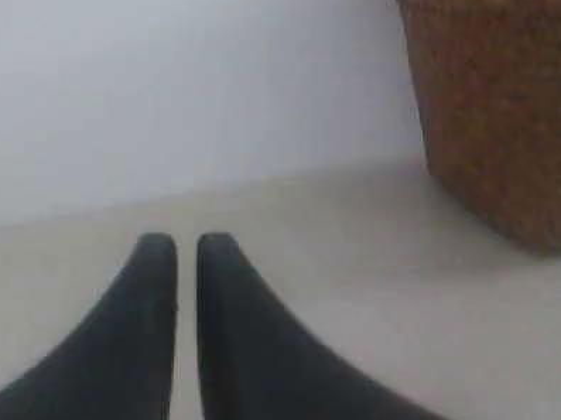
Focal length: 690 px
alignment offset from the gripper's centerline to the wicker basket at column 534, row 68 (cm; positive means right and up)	[+22, -6]
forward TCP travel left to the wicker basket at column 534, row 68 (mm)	344
